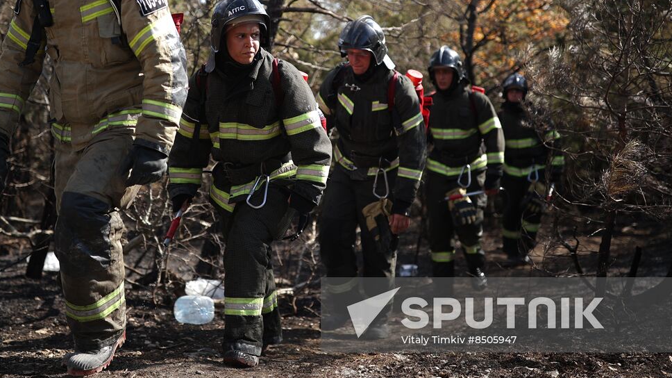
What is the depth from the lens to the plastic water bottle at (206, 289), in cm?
586.7
